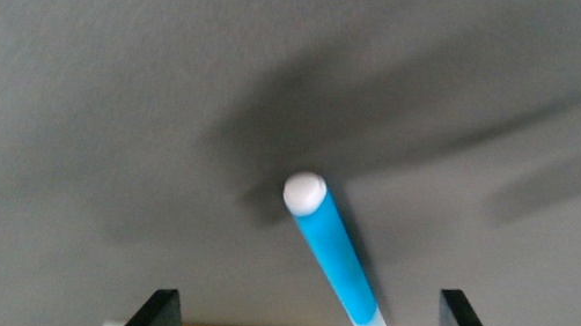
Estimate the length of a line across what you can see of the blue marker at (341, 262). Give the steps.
Actual size ≈ 1.5 cm
Edges: (323, 272), (357, 255)
Size in pixels = sqrt((357 - 323)^2 + (272 - 255)^2) = 38 px
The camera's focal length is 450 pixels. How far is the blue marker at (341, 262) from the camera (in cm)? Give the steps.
Depth = focal length * actual size / size in pixels = 450 * 1.5 / 38 = 17.8 cm
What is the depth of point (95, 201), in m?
0.17
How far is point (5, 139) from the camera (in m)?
0.15
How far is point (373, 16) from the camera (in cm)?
11.6
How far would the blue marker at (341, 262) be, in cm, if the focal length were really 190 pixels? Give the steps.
Depth = focal length * actual size / size in pixels = 190 * 1.5 / 38 = 7.5 cm
